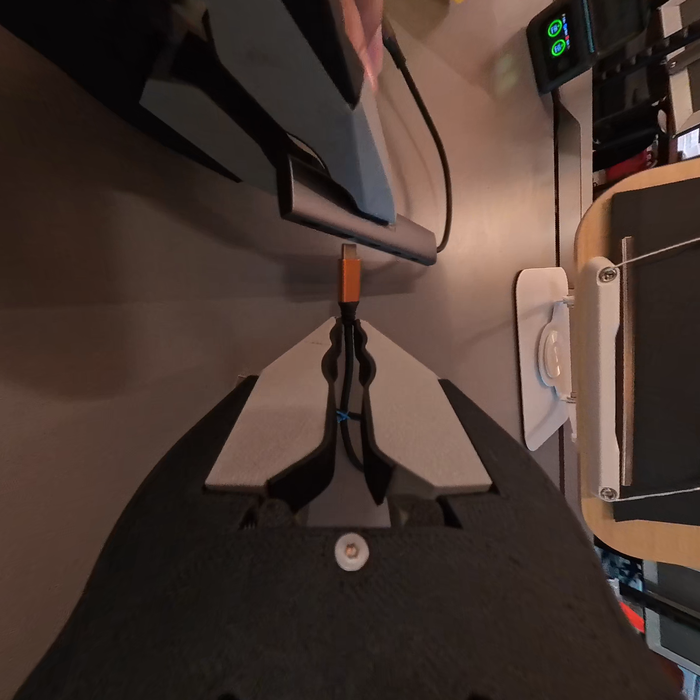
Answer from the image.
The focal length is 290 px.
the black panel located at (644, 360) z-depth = 0.245m
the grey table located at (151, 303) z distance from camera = 0.128m
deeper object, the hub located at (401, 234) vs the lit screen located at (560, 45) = The lit screen
